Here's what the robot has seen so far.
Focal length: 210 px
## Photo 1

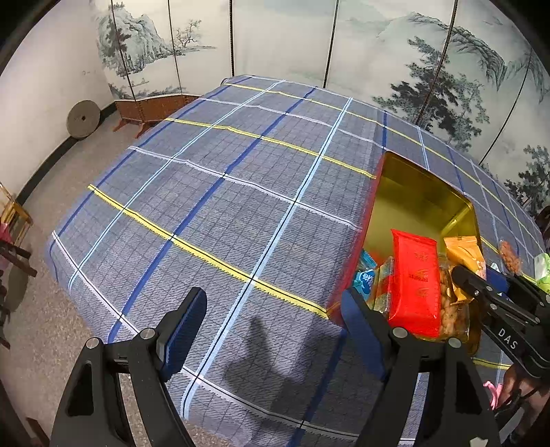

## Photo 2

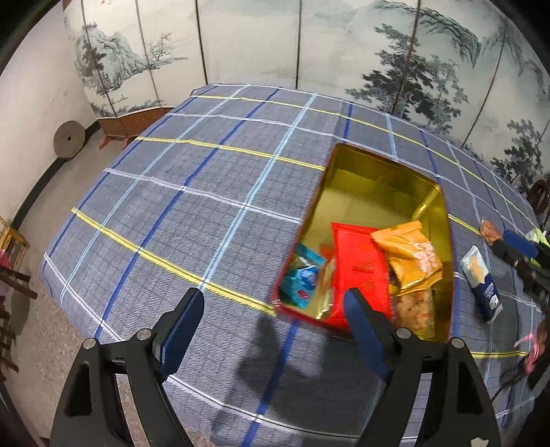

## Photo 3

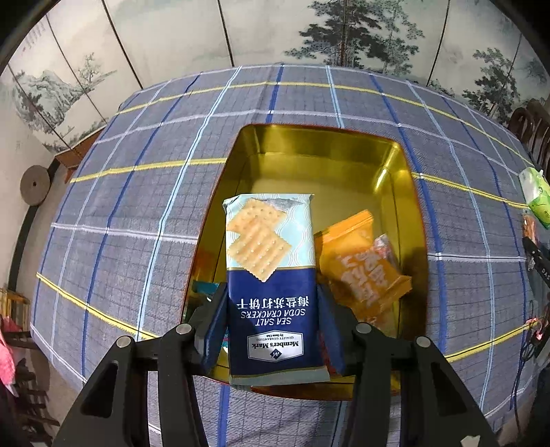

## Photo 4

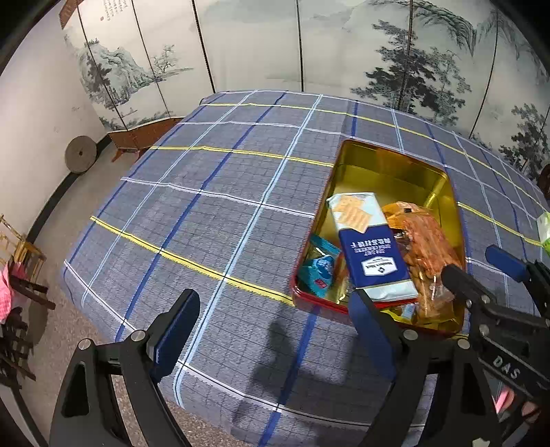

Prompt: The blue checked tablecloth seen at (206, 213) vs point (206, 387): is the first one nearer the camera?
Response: no

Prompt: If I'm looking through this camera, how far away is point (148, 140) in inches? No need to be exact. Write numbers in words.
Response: fifty-seven inches

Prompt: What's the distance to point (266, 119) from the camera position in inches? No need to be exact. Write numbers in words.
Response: seventeen inches

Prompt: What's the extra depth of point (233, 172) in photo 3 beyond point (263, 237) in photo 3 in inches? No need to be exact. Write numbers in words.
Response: three inches

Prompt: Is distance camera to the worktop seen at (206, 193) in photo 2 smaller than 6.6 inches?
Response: no

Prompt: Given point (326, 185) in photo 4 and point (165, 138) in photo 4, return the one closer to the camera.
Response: point (326, 185) in photo 4

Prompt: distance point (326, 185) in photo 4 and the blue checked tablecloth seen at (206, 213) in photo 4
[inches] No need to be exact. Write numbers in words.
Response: six inches

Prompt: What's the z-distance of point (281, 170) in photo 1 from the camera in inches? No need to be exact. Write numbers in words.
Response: eleven inches

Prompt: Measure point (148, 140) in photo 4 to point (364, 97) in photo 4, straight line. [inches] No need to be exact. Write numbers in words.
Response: sixty-four inches

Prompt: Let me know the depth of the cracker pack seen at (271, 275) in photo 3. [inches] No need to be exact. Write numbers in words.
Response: four inches

